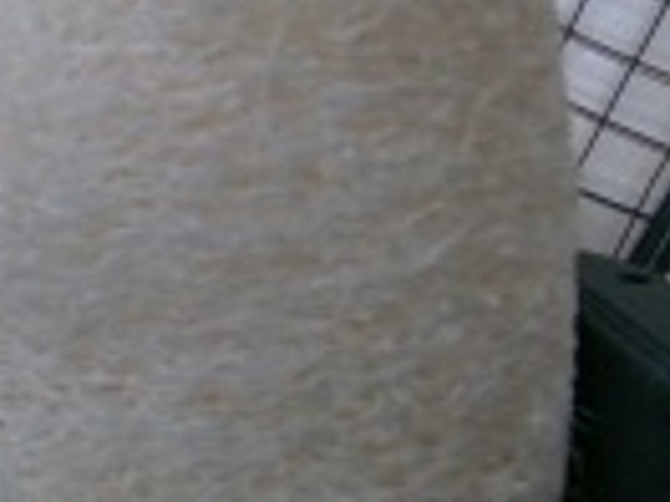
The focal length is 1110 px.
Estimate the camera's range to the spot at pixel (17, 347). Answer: 2.7 in
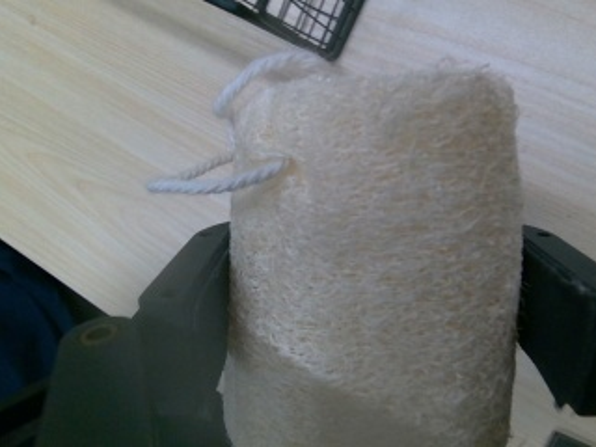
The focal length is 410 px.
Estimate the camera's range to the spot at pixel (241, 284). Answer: 3.1 in
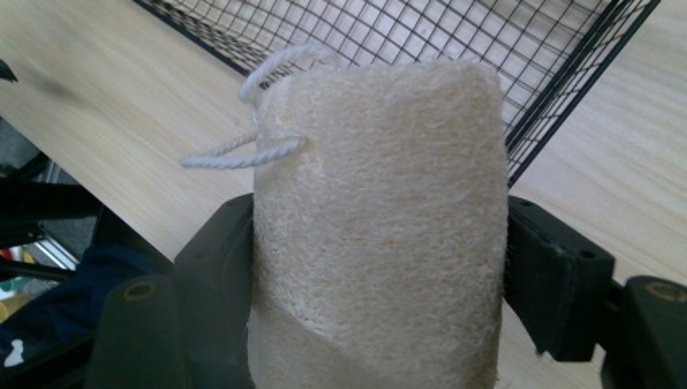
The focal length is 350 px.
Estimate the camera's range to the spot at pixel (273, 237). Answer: 3.0 in
